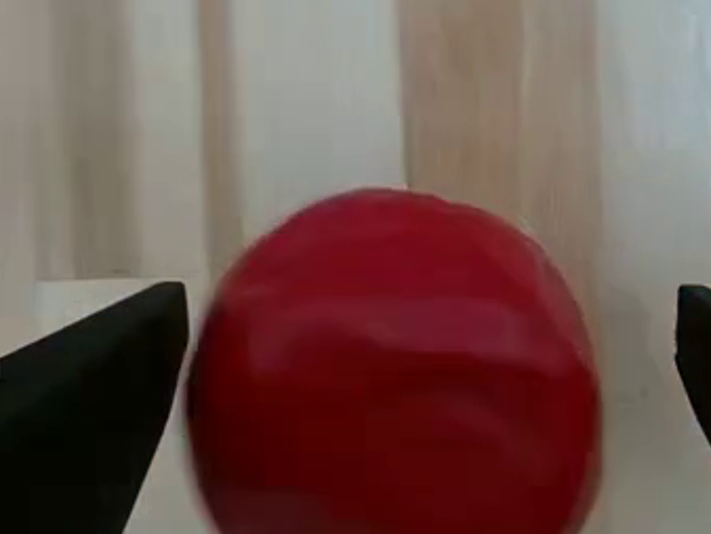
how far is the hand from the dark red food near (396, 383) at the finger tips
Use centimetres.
about 2.9 centimetres
